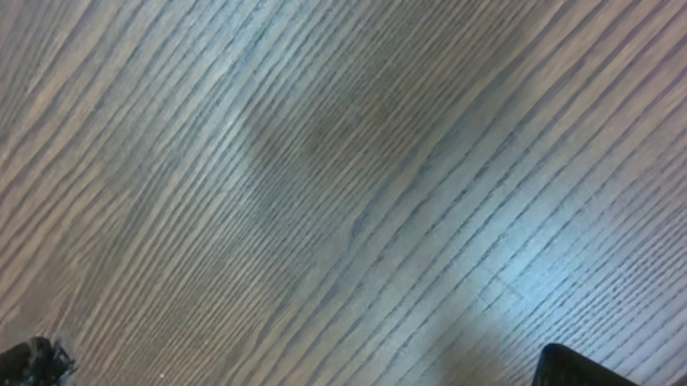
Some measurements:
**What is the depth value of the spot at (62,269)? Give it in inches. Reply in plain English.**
About 10 in from the camera.

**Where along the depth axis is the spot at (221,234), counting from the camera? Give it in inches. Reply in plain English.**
9 in or so.

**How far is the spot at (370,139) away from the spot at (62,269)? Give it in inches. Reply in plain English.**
Approximately 7 in.

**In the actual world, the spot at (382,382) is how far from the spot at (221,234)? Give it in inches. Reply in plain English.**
My estimate is 5 in.

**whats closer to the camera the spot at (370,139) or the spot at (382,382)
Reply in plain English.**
the spot at (370,139)

